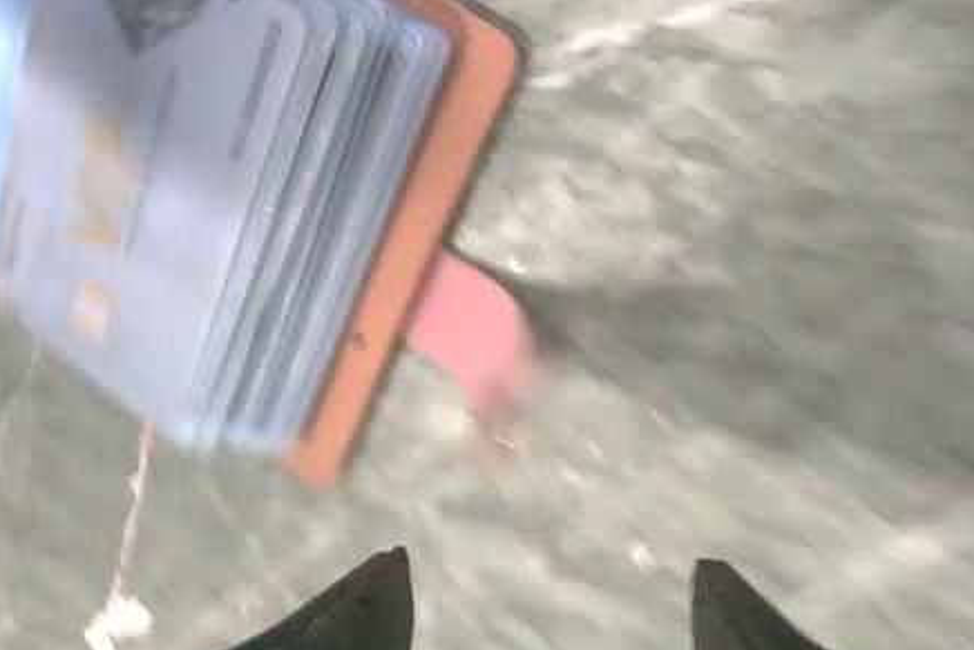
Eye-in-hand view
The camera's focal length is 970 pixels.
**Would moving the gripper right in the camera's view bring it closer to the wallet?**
no

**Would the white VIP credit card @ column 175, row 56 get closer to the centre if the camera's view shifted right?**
no

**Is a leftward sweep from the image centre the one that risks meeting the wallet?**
yes

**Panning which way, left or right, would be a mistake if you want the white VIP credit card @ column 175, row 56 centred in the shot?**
right

